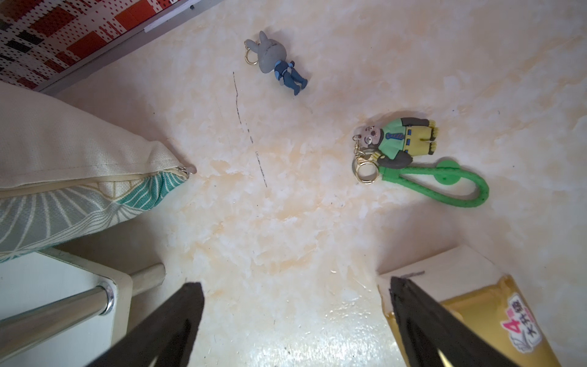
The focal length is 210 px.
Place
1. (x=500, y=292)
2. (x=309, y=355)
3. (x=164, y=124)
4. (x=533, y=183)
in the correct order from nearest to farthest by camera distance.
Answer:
(x=500, y=292)
(x=533, y=183)
(x=309, y=355)
(x=164, y=124)

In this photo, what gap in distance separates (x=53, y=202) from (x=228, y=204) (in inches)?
5.75

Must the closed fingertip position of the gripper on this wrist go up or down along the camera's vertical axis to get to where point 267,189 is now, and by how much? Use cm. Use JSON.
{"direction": "up", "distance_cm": 4.1}

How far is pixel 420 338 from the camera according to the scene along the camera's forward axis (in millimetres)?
80

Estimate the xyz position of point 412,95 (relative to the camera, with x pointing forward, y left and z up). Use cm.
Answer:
(21.2, -12.1, 8.1)

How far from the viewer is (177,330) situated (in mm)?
80

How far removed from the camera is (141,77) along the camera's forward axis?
31.0cm

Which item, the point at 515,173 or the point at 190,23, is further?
the point at 190,23

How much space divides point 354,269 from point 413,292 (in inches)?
5.63

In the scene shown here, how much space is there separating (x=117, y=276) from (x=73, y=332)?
3.08 inches

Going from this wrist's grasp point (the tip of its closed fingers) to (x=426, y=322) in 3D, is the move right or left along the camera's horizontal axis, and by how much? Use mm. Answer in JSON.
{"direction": "right", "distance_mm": 44}

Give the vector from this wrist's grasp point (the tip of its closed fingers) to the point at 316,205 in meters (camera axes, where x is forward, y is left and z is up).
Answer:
(0.134, -0.023, 0.024)

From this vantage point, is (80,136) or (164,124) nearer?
(80,136)

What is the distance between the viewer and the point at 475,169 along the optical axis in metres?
0.19

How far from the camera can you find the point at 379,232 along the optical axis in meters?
0.21

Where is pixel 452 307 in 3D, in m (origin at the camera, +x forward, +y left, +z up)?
(0.128, -0.098, -0.074)

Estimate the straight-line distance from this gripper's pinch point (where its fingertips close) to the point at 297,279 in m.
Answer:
0.14

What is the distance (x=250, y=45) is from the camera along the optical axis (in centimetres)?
24.0

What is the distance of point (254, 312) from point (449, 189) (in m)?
0.24

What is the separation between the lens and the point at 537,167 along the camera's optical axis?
7.13 inches

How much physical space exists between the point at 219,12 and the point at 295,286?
13.61 inches

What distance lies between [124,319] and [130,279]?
3.7cm

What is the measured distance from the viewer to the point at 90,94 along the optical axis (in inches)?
13.18

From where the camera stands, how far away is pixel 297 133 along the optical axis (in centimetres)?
24.1

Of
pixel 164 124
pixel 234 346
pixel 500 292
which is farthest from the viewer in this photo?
pixel 164 124

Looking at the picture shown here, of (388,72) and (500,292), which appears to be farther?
(388,72)

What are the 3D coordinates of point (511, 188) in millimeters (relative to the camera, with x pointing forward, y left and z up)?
(185, -194, -7)
